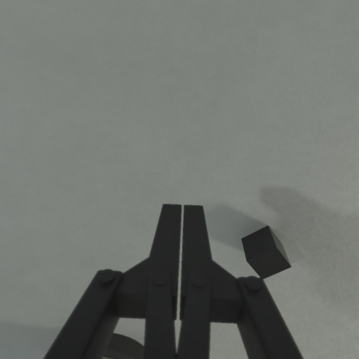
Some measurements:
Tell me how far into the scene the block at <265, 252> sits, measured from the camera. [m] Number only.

0.195

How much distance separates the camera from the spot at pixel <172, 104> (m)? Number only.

0.168

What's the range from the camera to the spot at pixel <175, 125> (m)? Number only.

0.175

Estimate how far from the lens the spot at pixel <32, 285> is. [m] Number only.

0.254

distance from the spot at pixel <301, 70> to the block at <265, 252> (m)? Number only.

0.118

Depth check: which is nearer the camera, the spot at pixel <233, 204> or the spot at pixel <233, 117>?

spot at pixel <233, 117>

